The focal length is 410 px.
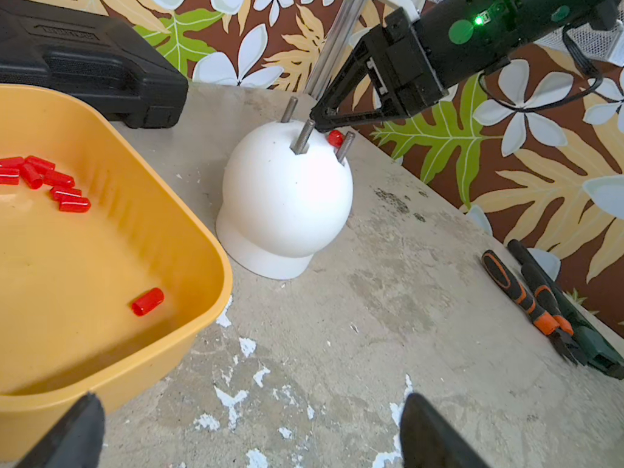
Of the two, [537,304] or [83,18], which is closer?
[83,18]

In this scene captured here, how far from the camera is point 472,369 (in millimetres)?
421

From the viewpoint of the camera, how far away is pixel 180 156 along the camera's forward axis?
0.450m

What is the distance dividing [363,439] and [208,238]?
165mm

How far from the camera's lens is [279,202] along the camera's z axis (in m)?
0.327

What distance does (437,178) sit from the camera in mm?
829

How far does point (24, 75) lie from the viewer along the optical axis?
315 millimetres

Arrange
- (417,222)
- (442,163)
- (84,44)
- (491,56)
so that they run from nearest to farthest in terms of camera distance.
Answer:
(491,56) < (84,44) < (417,222) < (442,163)

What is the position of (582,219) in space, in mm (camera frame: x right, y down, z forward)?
(415, -27, 706)

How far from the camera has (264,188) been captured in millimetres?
328

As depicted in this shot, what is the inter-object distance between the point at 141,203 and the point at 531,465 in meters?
0.357

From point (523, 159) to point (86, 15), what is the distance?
707 mm

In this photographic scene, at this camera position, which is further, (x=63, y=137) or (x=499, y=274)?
(x=499, y=274)

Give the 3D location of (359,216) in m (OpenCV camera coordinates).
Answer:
(0.058, -0.025, 0.550)

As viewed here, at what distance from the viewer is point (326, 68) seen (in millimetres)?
906

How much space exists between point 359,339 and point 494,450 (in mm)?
123

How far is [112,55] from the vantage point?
0.405m

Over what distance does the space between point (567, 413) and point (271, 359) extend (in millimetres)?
310

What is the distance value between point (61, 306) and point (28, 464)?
0.681 ft

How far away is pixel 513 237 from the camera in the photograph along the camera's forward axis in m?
0.771

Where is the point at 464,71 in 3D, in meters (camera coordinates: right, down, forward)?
(0.107, -0.110, 0.300)

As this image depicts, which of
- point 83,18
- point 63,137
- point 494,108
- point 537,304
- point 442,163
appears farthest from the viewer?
point 442,163
